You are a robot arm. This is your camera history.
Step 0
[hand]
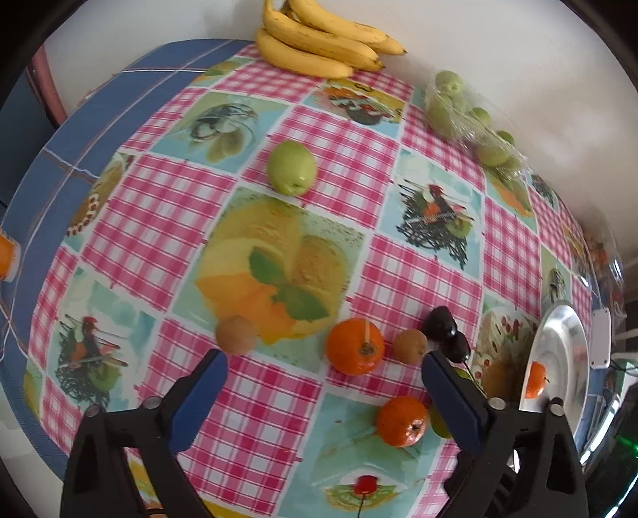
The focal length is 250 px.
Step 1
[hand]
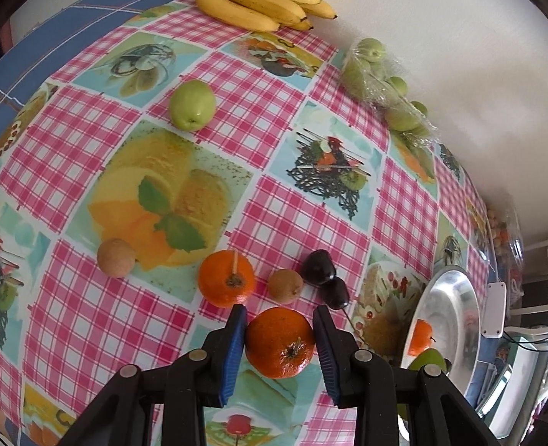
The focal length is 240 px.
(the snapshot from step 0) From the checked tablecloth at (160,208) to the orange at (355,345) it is 0.191 m.
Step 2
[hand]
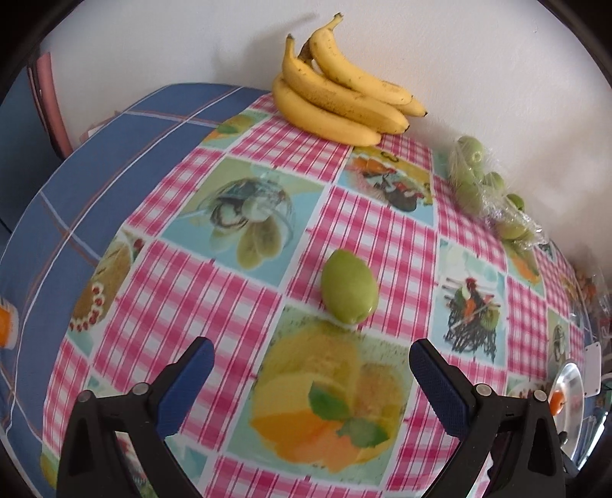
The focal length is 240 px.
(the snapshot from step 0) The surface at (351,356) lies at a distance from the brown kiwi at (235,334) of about 0.071 m.
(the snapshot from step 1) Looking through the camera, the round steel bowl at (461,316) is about 0.260 m away.
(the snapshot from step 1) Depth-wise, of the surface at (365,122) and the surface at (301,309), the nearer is the surface at (301,309).
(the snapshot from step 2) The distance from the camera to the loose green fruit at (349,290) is 0.146 m.
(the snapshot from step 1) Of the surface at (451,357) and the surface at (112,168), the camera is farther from the surface at (451,357).
